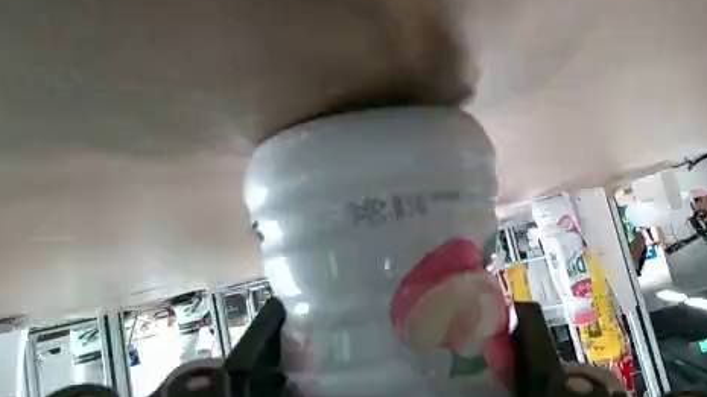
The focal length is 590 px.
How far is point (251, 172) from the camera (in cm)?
12.5
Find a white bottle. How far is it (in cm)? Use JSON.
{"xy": [368, 203], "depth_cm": 11.3}
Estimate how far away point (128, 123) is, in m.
0.104
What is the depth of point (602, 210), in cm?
100.3
